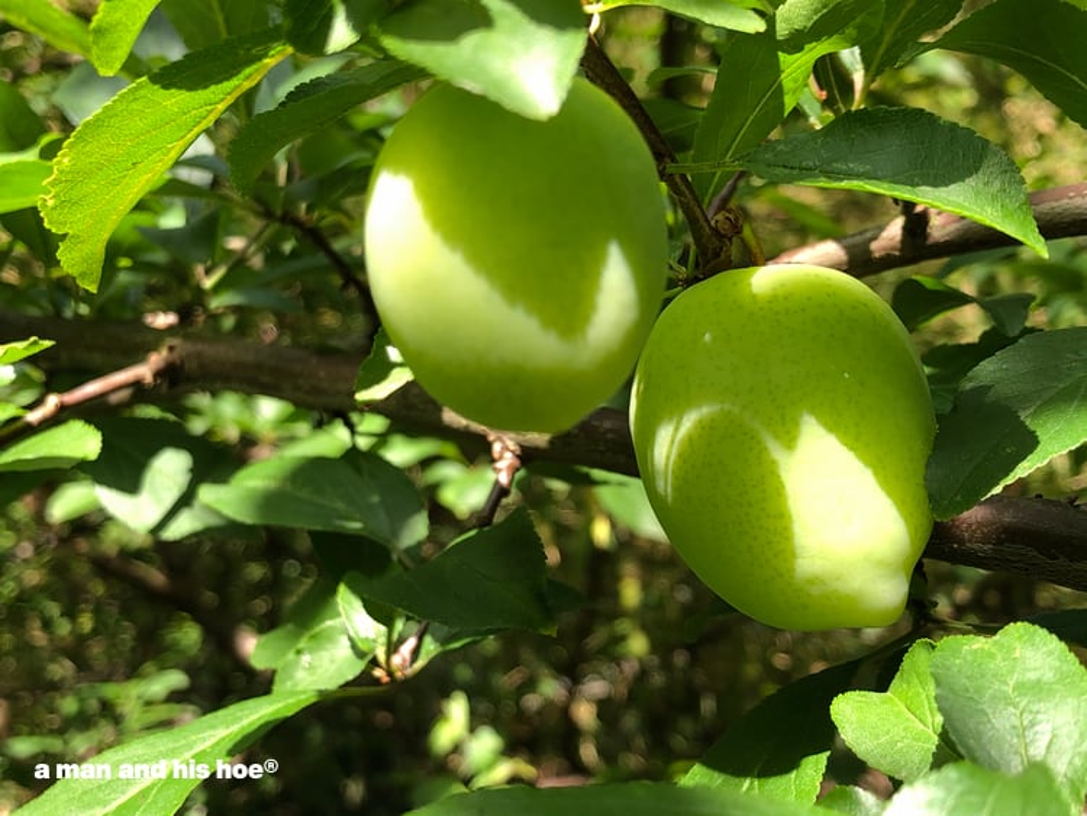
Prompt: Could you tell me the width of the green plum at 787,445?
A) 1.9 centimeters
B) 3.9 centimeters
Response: B

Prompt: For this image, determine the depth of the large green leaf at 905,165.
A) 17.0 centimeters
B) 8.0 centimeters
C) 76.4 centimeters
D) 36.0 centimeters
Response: A

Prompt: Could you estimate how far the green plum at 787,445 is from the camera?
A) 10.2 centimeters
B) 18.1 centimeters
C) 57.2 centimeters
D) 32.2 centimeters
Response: B

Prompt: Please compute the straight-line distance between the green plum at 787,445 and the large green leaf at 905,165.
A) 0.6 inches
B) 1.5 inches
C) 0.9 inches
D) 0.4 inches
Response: B

